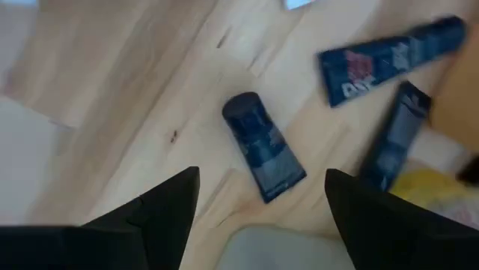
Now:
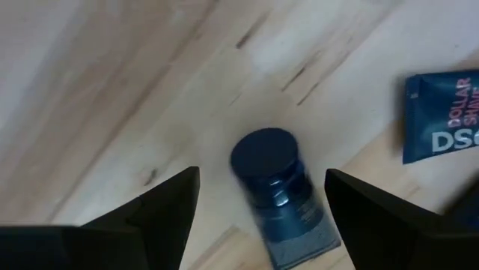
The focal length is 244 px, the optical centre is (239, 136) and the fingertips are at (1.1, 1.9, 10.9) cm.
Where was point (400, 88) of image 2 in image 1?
[318, 60]
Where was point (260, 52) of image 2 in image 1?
[231, 49]
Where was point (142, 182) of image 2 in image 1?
[169, 140]
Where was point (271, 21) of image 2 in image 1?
[233, 31]
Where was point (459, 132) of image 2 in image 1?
[355, 81]
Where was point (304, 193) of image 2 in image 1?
[269, 128]
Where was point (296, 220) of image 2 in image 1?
[268, 147]
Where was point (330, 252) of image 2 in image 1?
[300, 183]
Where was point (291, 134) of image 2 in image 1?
[257, 94]
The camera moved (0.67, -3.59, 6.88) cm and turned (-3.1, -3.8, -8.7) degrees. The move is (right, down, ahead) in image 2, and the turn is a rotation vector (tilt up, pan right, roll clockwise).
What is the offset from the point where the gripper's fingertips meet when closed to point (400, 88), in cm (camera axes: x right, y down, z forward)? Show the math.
Match in image 1: (318, 60)
Lens distortion: small
With the camera's turn undone = (318, 60) rotated by (3.1, 3.8, 8.7) degrees = (350, 58)
Parallax in x = 350 - 400 = -50 px
Pixels from centre = 350 - 239 = 111 px
Depth = (focal length * move right - pixels from centre * move ahead) / parallax = (244 * 0.67 - 111 * 6.88) / (-50) = (163.48 - 763.68) / (-50) = -600.2 / (-50) = 12.0 cm
Right of the camera = (x - centre x) * depth / focal length = (400 - 239) * 12.0 / 244 = 7.9 cm
Down from the camera = (y - centre y) * depth / focal length = (88 - 136) * 12.0 / 244 = -2.4 cm
Offset = (right, down, depth) - fingertips = (7.9, -2.4, 12.0) - (1.1, 1.9, 10.9) = (6.8, -4.3, 1.1) cm
Between the fingers? no
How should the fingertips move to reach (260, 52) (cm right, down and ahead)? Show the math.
Match in image 1: (231, 49)
Lens distortion: small
With the camera's turn undone = (231, 49) rotated by (3.1, 3.8, 8.7) degrees = (262, 35)
Parallax in y = 35 - 52 = -17 px
Pixels from centre = 35 - 136 = -101 px
Depth = (focal length * move down - pixels from centre * move ahead) / parallax = (244 * (-3.59) - (-101) * 6.88) / (-17) = (-875.96 - (-694.88)) / (-17) = -181.08 / (-17) = 10.7 cm
Right of the camera = (x - centre x) * depth / focal length = (260 - 239) * 10.7 / 244 = 0.9 cm
Down from the camera = (y - centre y) * depth / focal length = (52 - 136) * 10.7 / 244 = -3.7 cm
Offset = (right, down, depth) - fingertips = (0.9, -3.7, 10.7) - (1.1, 1.9, 10.9) = (-0.2, -5.6, -0.2) cm
Between the fingers? no
